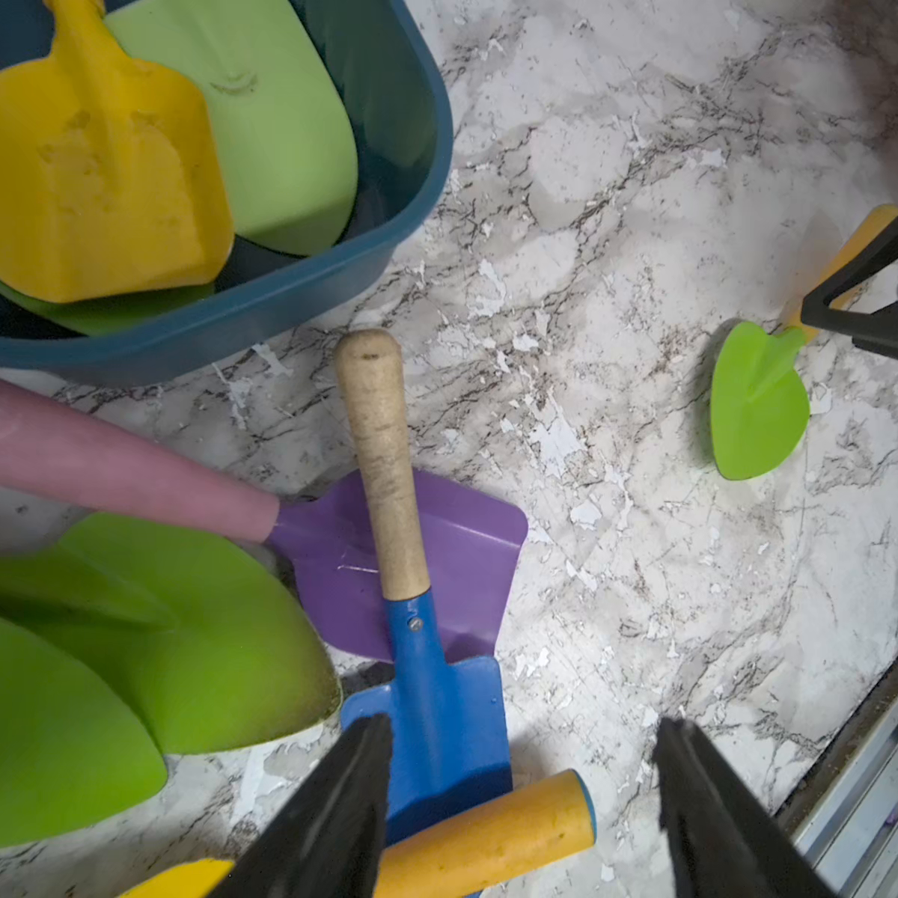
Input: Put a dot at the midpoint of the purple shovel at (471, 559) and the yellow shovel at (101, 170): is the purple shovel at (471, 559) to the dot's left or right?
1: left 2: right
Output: 2
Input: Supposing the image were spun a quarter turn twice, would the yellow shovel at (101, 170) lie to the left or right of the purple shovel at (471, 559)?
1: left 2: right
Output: 2
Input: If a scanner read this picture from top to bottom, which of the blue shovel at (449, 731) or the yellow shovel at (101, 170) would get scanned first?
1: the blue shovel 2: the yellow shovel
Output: 2
